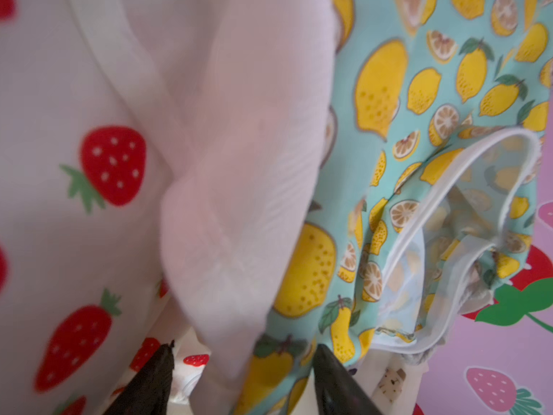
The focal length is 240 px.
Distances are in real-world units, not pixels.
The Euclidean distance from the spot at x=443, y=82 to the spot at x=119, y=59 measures 16.0 centimeters.
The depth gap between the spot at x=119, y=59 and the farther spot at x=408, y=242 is 10.1 centimeters.
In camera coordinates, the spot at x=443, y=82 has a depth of 14.5 centimeters.
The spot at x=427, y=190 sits 15.2 centimeters from the camera.
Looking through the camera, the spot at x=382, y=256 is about 14.9 centimeters away.
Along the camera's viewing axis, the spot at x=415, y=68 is 12.9 centimeters out.
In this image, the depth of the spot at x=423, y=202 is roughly 15.1 centimeters.
